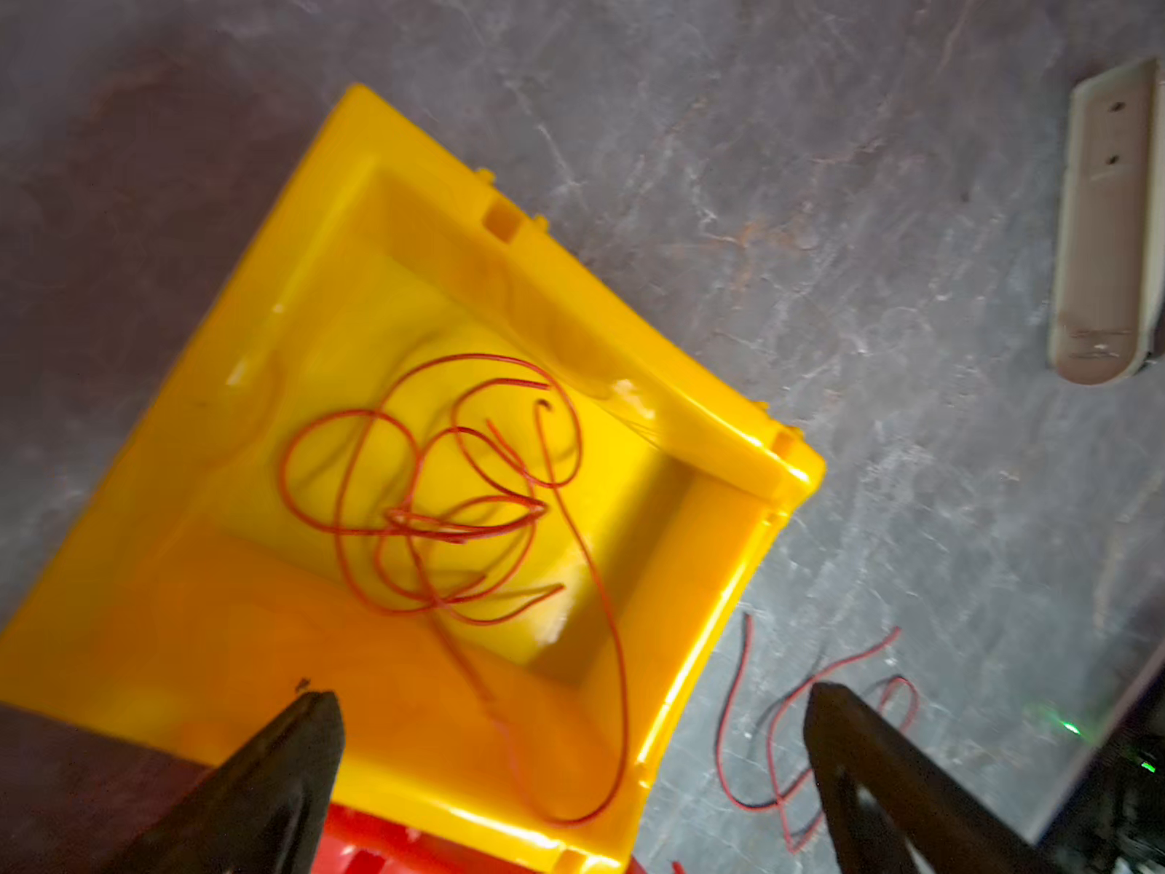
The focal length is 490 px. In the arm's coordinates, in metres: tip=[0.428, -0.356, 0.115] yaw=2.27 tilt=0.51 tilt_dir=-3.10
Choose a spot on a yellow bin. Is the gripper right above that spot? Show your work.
Yellow bin: at (411, 152)
Where the gripper would land: (492, 557)
Gap right in the picture ~ -0.027 m
Gap up in the picture ~ 0.102 m
Picture right, in the arm's axes = (cos(yaw), sin(yaw)) = (cos(2.27), sin(2.27)) = (-0.644, 0.765)
Picture up, in the arm's axes = (-sin(yaw), cos(yaw)) = (-0.765, -0.644)
Move = gap right * picture right + gap up * picture up = -0.027 * (-0.644, 0.765) + 0.102 * (-0.765, -0.644) = (-0.061, -0.086) m
New position = tip + move = (0.428, -0.356) + (-0.061, -0.086) = (0.367, -0.442) m
Distance to move = sqrt((-0.061)**2 + (-0.086)**2) = 0.105 m
Lined up (within 0.02 m)? 0.105 >= 0.02, so no
